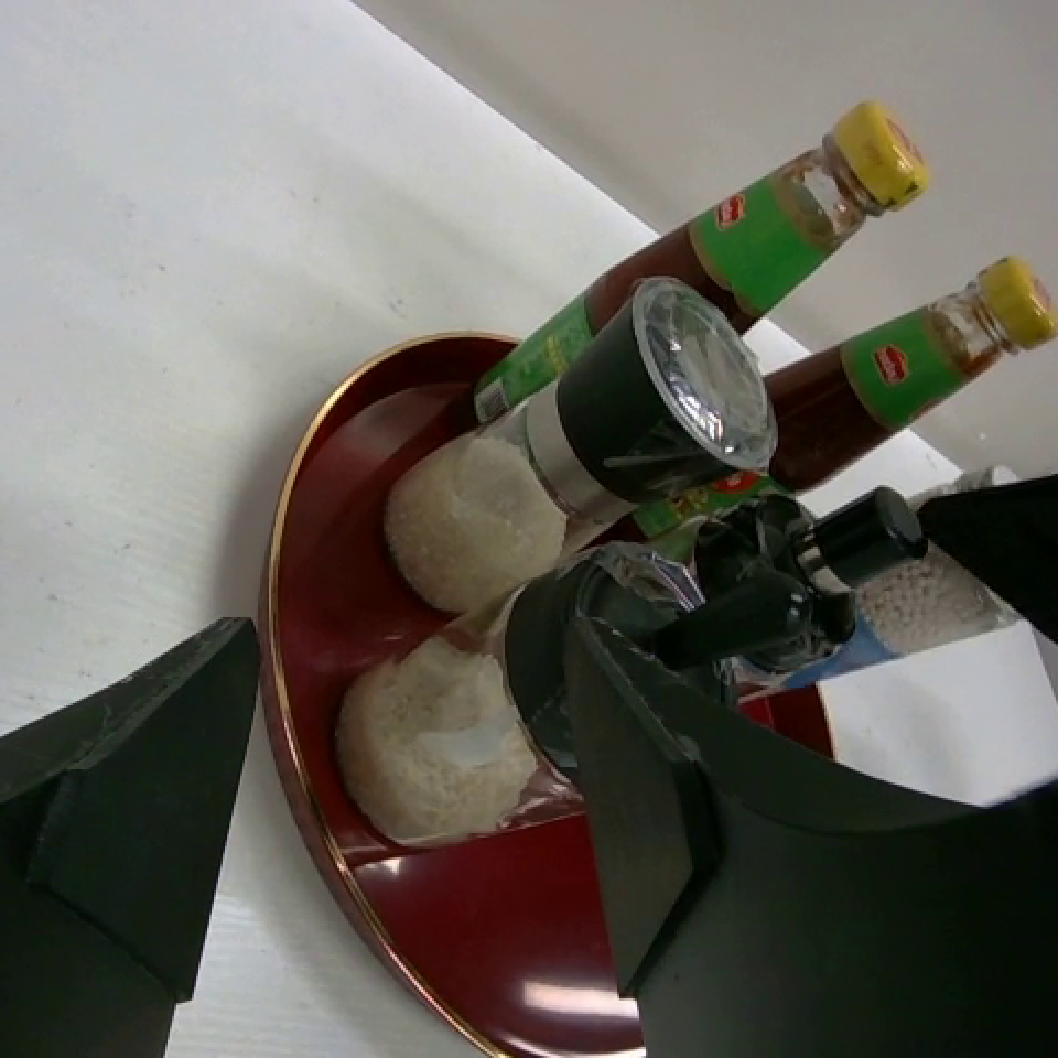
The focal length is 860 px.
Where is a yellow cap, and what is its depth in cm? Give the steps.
Pixel: (880, 153)
Opposite edges: (851, 109), (911, 199)
Size in the image = √((911 − 851)² + (199 − 109)²) = 108 px
Actual size ≈ 3.2 cm
Distance = focal length × actual size ÷ size in the image = 860 × 3.2 ÷ 108 = 25.5 cm
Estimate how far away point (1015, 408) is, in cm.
76.8
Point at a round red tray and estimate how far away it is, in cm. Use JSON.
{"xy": [488, 924], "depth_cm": 28.3}
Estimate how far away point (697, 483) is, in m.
0.248
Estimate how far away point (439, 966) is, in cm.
26.5
